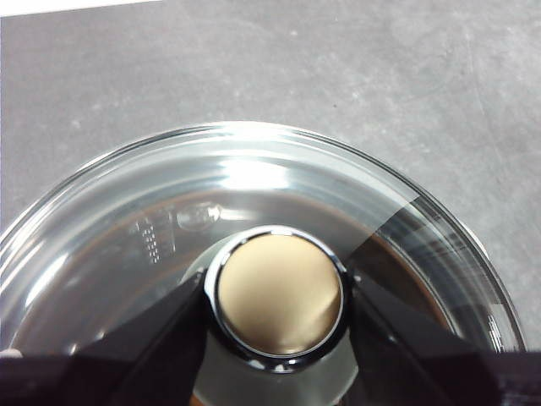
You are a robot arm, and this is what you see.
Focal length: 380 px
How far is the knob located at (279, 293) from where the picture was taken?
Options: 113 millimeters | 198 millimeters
113 millimeters
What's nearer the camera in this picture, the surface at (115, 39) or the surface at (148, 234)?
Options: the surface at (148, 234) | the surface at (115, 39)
the surface at (148, 234)
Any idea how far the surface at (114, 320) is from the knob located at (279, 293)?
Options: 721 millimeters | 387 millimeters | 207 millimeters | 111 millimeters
111 millimeters
